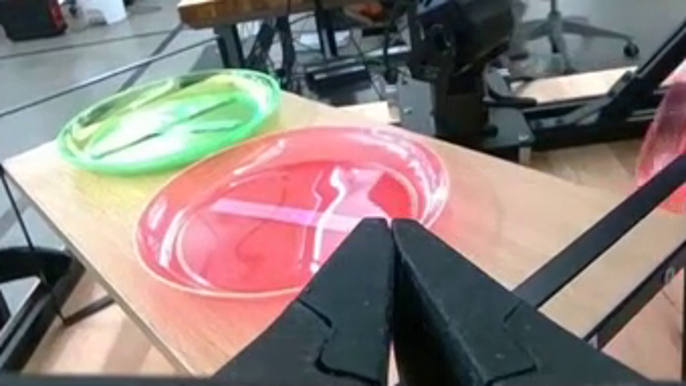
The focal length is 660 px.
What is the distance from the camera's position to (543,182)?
33.1 cm

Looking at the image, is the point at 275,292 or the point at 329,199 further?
the point at 329,199

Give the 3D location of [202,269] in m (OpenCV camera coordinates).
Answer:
(-0.063, 0.034, 0.299)

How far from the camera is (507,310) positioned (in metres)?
0.073

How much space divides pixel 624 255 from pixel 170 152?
26.5 cm

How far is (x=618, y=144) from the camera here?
2.102 feet

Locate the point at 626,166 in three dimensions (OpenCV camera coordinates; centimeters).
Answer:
(26.2, -2.5, 60.7)

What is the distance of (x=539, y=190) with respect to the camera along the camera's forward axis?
326mm

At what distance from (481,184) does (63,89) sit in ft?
11.933

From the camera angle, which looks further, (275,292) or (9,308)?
(9,308)

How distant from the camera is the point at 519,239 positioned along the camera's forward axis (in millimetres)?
295

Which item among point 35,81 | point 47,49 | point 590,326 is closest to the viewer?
point 590,326

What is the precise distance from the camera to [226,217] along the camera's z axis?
0.339m

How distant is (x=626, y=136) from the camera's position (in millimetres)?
644

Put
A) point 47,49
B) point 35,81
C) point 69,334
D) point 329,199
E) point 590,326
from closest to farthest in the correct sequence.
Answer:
point 590,326
point 329,199
point 69,334
point 35,81
point 47,49

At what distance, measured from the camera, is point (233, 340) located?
265 mm

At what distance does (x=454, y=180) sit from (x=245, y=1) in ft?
4.376

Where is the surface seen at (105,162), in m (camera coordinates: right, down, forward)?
(-0.150, -0.020, 0.412)

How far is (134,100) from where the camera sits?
19.57 inches

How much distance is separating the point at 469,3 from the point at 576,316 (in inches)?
15.45

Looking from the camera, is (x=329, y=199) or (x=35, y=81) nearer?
(x=329, y=199)

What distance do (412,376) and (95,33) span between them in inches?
195.52

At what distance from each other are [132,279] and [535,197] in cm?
19.8
